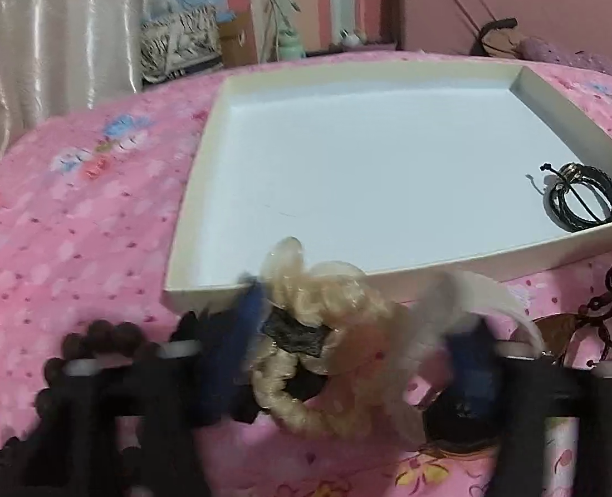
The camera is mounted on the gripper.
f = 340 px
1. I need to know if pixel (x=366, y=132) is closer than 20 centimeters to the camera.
no
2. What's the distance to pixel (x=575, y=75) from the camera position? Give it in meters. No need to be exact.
0.34 meters
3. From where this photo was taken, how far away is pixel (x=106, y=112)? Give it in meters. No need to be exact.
0.35 meters
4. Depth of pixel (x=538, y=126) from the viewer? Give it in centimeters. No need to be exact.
26 centimeters
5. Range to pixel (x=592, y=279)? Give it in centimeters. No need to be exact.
16 centimeters
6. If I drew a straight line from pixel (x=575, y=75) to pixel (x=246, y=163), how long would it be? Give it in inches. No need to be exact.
19 inches
